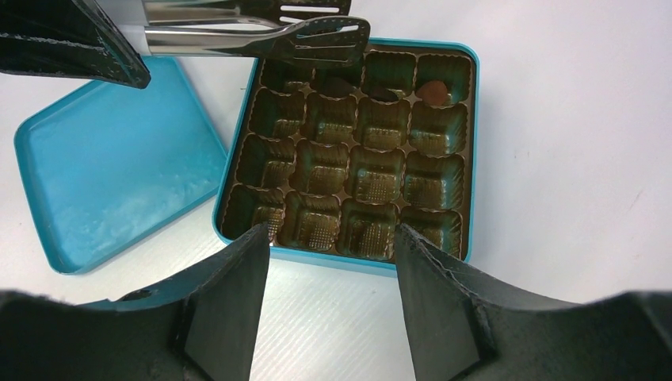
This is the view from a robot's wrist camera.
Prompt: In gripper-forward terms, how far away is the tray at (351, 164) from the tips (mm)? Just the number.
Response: 117

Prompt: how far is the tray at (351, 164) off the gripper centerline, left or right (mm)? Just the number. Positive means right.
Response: +16

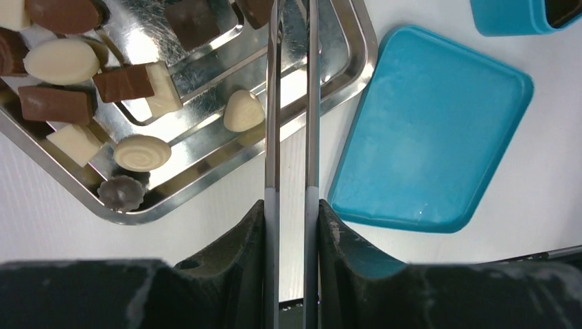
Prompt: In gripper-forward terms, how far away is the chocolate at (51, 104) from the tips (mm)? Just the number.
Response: 67

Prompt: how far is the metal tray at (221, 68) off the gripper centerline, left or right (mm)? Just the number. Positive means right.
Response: -53

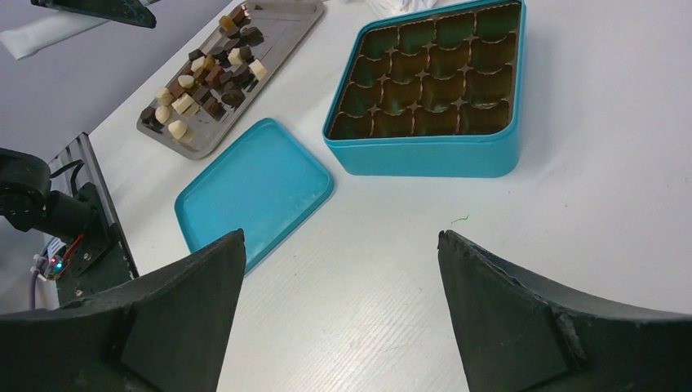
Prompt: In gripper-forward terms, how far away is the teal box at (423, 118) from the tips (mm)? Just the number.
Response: 190

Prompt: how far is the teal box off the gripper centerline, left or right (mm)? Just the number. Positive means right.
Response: +78

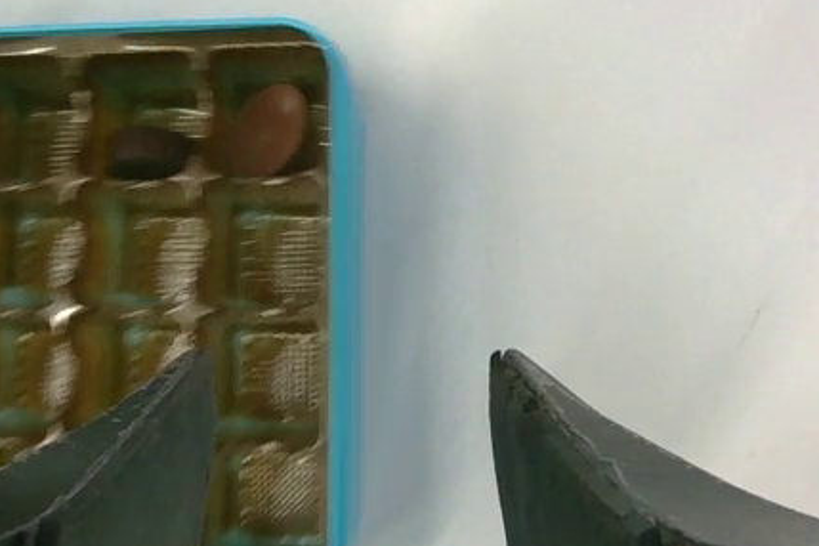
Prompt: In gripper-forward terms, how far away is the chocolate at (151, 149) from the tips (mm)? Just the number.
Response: 131

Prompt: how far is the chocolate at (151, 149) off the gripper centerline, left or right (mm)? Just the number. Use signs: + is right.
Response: -70

